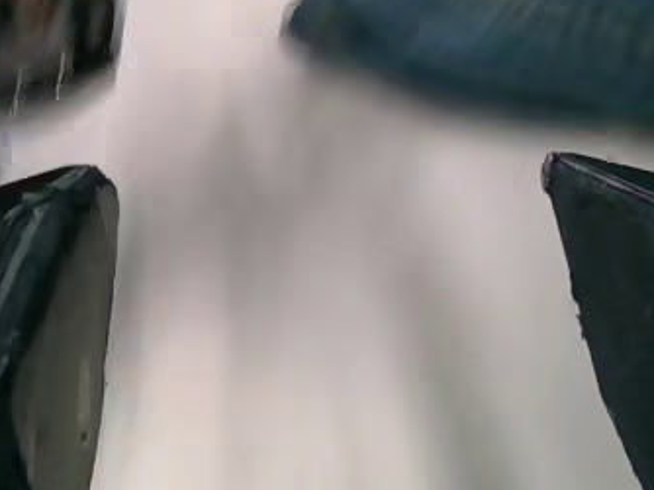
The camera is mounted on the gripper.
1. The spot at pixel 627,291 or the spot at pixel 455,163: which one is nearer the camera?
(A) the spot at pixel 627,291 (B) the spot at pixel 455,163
A
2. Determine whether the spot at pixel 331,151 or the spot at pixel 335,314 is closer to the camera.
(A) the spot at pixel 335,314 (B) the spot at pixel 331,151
A
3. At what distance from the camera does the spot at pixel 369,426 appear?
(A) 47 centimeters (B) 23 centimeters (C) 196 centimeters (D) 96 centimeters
B
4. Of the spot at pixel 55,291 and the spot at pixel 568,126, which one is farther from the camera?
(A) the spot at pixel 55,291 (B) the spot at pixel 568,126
B
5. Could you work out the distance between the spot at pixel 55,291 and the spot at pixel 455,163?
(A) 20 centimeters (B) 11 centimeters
A
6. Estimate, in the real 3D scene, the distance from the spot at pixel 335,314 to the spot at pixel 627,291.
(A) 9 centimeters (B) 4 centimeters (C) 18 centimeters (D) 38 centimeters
C
